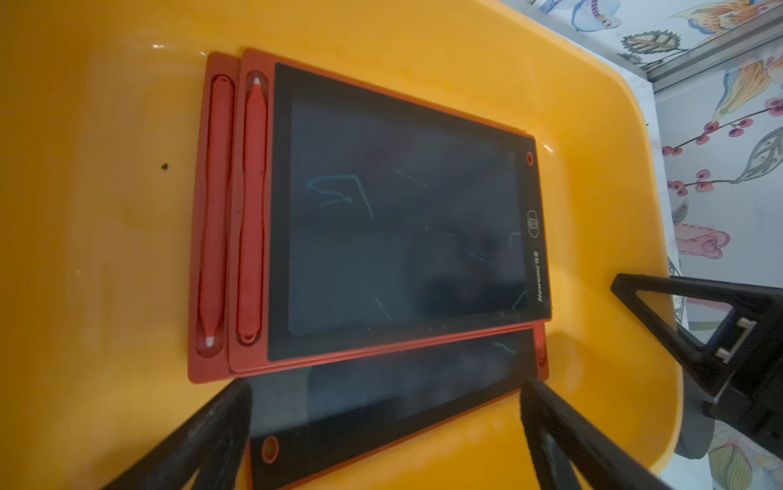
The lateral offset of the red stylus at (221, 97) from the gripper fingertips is 7.8 centimetres to the left.
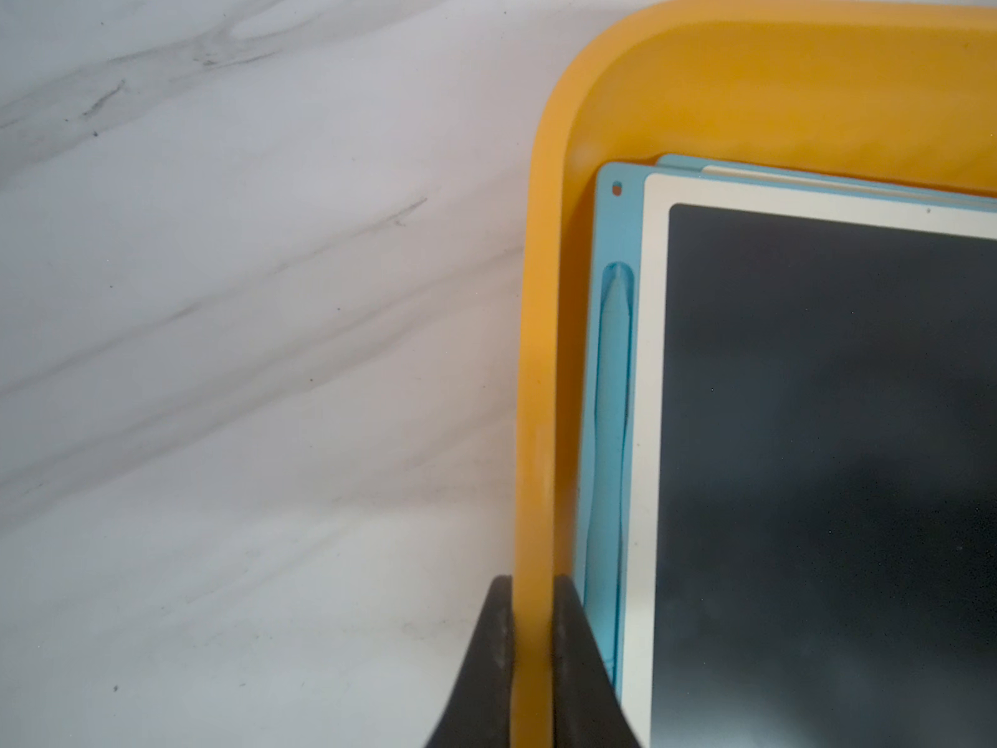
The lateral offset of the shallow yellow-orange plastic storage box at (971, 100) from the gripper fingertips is 13.3 centimetres to the right.
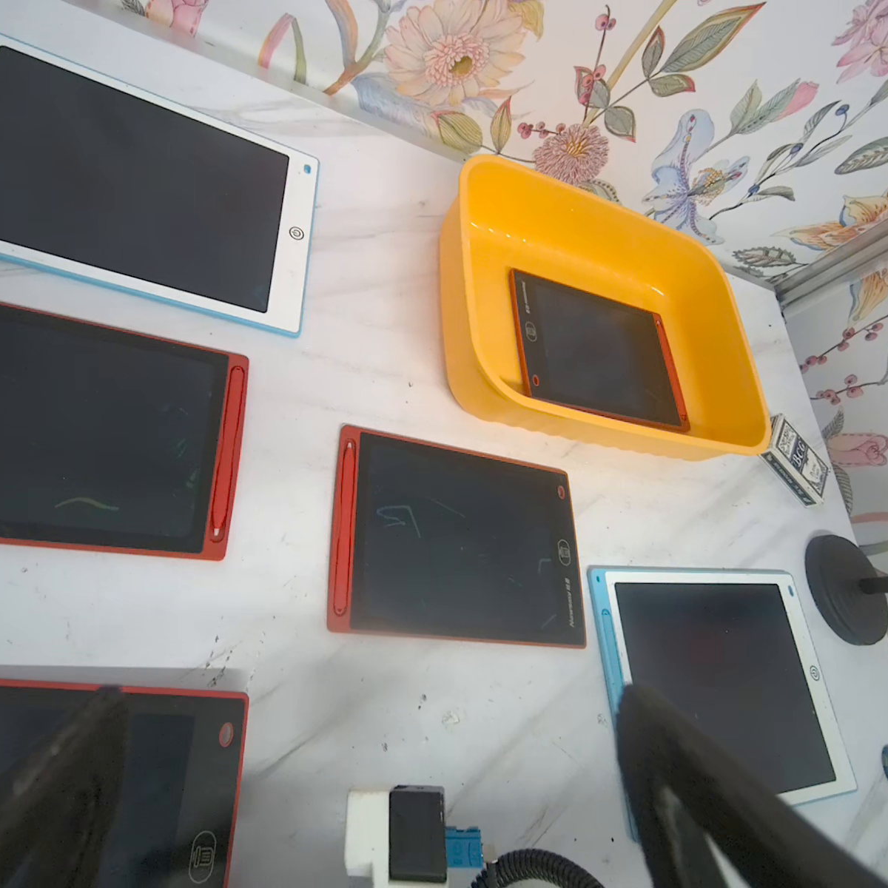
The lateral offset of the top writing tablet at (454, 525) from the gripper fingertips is 6.2 centimetres to the right.
